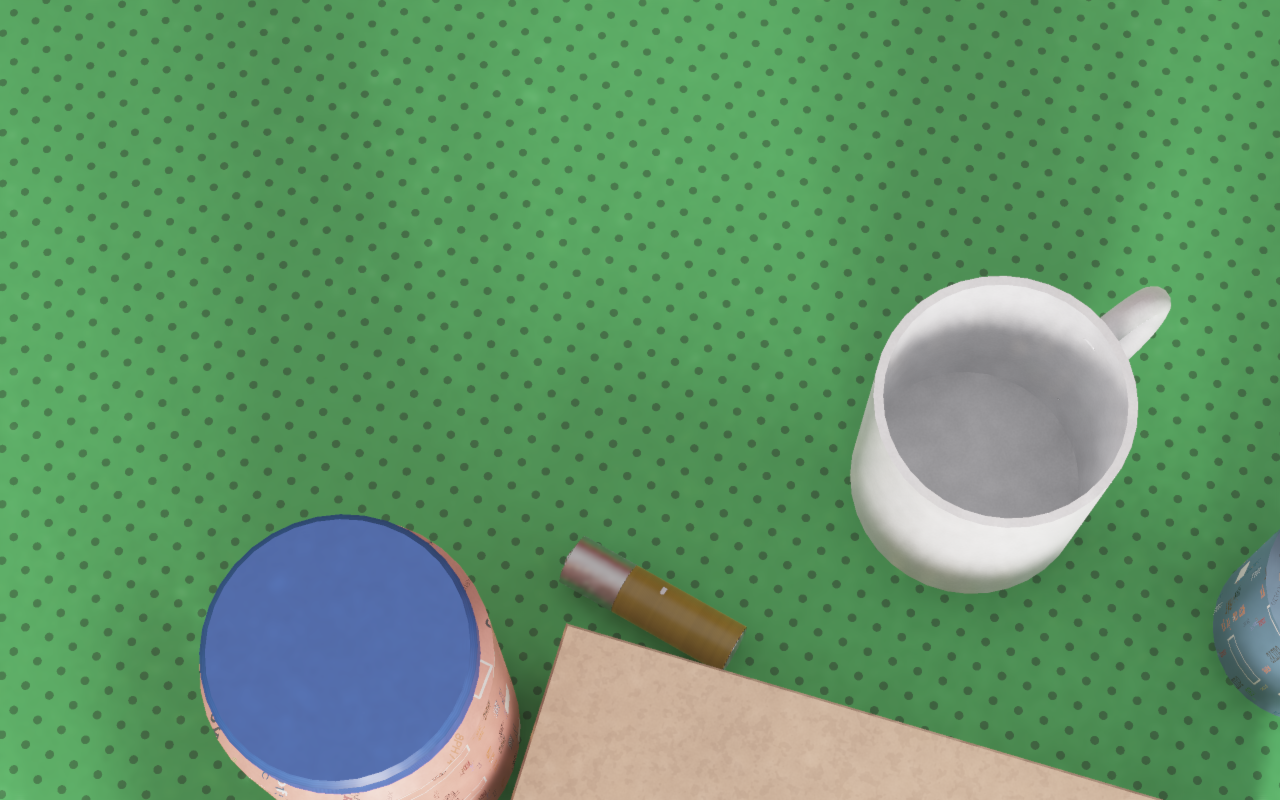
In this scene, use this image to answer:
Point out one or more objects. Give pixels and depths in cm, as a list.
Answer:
- jar [357, 668]: 64.0 cm

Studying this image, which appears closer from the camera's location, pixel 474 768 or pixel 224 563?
pixel 474 768

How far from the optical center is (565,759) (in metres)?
0.716

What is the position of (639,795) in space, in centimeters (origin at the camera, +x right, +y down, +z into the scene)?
(0.0, 12.3, 71.2)

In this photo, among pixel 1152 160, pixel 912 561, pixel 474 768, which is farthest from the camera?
pixel 1152 160

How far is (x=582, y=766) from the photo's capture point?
2.346ft

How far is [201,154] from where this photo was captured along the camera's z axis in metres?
0.851

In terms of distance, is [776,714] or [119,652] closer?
[776,714]

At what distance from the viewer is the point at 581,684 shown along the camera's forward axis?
0.723 m

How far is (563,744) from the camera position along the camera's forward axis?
2.353 feet

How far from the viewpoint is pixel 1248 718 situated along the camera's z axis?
2.574ft

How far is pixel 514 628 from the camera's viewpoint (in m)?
0.797

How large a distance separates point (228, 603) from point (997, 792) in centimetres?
24.5

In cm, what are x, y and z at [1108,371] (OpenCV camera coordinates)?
(15.1, -0.9, 73.8)

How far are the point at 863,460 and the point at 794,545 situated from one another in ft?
0.180

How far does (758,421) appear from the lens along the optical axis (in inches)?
32.21

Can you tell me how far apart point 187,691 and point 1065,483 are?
1.034 ft

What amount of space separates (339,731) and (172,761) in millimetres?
171
